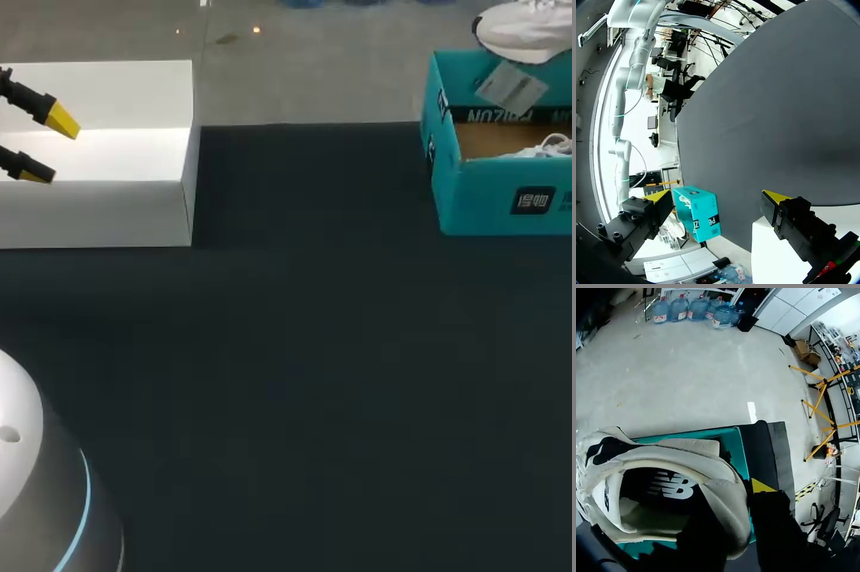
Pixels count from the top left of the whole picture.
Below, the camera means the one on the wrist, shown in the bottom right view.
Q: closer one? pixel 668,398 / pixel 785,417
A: pixel 668,398
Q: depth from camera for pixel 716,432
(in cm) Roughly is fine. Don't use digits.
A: twenty-four centimetres
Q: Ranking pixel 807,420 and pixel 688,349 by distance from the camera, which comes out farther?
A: pixel 807,420
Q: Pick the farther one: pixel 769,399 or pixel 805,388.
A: pixel 805,388
